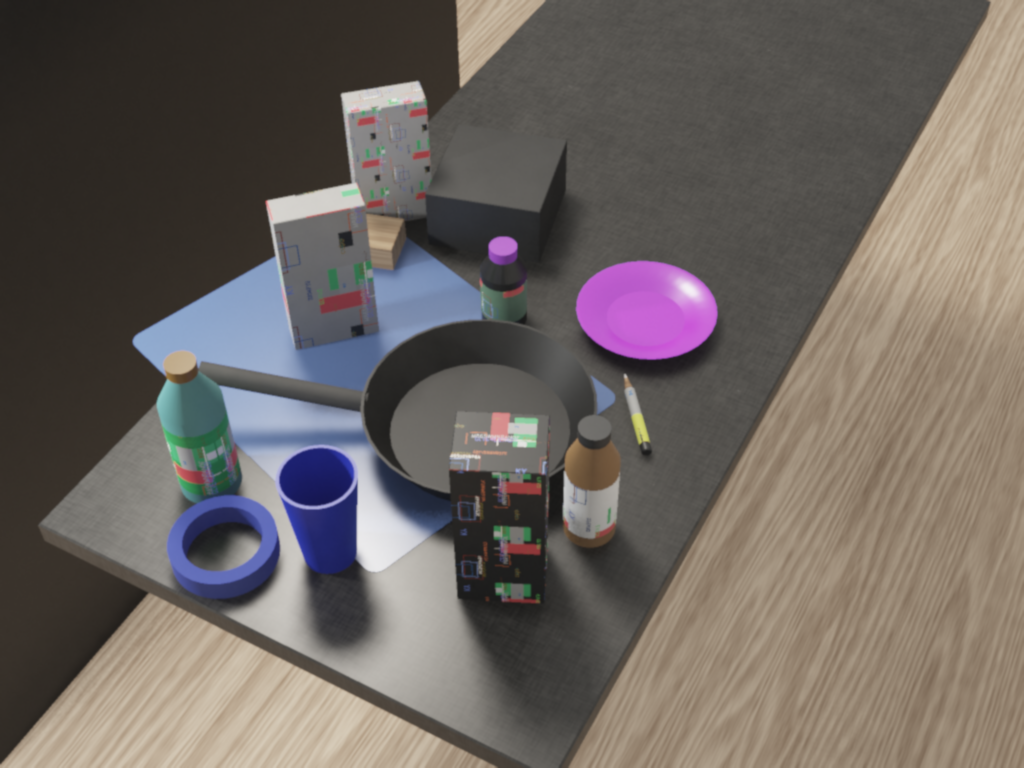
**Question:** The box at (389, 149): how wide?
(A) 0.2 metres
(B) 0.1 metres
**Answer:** (B)

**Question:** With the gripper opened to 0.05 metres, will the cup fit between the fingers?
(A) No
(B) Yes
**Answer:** (A)

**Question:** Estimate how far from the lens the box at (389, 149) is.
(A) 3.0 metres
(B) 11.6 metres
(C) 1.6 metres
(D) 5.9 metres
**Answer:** (C)

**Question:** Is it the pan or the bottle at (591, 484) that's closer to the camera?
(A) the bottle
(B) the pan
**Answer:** (A)

